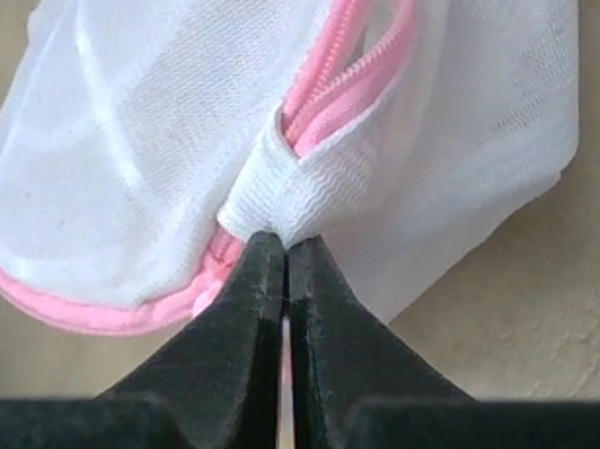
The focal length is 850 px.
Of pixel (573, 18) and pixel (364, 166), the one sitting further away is pixel (573, 18).
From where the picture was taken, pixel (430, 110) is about 150 mm away.
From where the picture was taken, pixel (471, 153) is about 155 mm away.
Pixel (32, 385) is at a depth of 327 mm.
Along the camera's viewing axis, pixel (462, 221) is 157 mm out.
